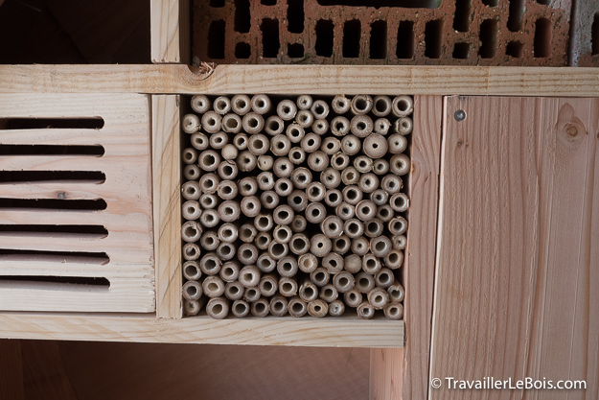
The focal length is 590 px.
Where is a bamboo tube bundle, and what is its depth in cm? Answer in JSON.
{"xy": [295, 204], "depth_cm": 38.6}
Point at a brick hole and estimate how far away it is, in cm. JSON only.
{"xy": [542, 38], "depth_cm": 40.7}
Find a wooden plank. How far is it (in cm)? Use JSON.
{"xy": [167, 203], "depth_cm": 38.4}
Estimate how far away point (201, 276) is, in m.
0.398
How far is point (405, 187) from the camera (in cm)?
39.0
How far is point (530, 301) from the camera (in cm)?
38.3
